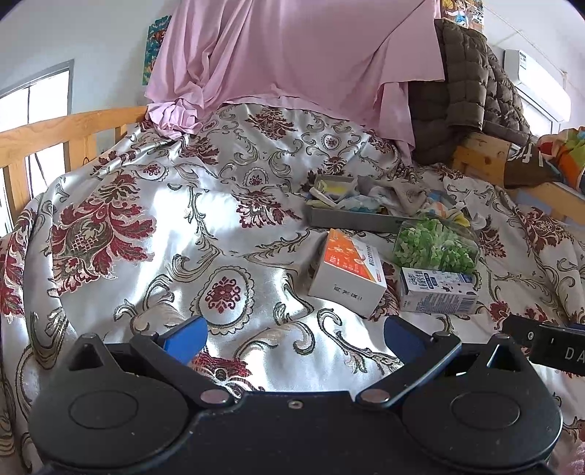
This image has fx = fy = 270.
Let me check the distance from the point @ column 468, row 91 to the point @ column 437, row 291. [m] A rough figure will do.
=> 0.79
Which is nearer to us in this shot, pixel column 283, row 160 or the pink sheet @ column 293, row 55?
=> pixel column 283, row 160
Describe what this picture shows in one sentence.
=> A black gripper with two blue-tipped fingers faces a bed covered in a floral-patterned cloth, on which sit an orange-and-white box, a green container, a patterned grey-and-white box and a grey tray of assorted items, with a pink cloth hanging behind.
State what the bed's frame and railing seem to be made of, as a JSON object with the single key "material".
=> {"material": "wood"}
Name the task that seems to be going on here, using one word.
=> Sorting
